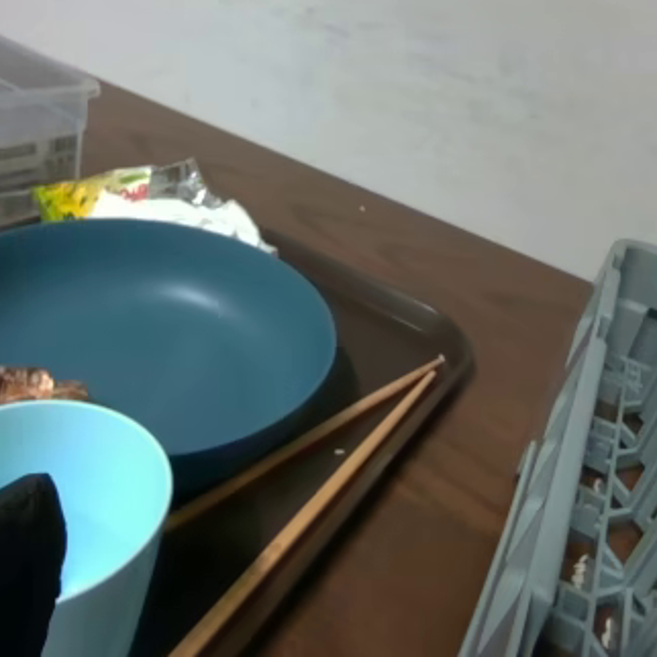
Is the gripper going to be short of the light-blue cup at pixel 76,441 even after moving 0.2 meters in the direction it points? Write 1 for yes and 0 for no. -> 0
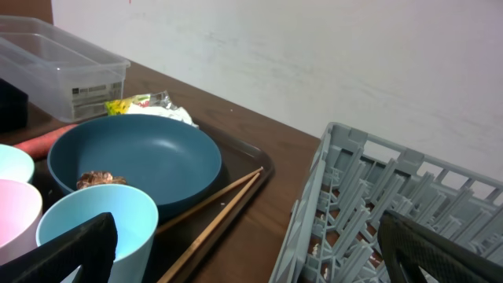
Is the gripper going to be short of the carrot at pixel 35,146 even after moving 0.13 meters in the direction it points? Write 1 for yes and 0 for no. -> 1
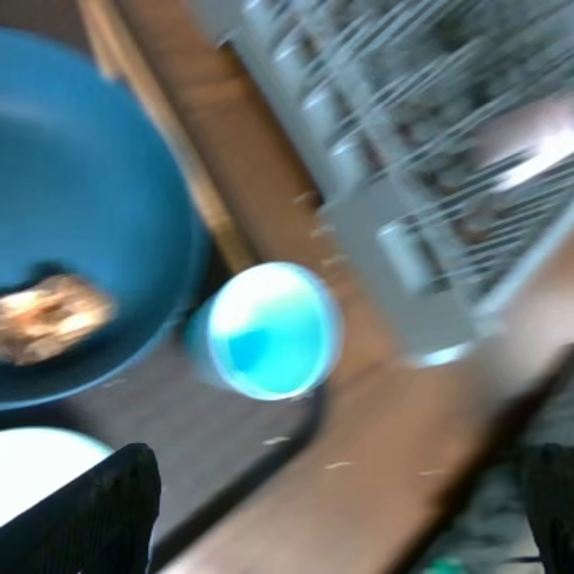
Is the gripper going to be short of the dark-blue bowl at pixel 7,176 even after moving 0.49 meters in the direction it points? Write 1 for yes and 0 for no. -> 0
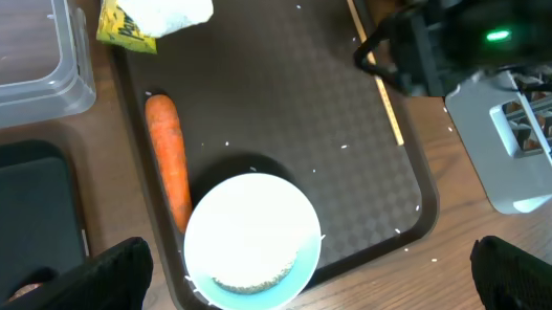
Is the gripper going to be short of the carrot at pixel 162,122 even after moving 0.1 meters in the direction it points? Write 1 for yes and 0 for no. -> 1
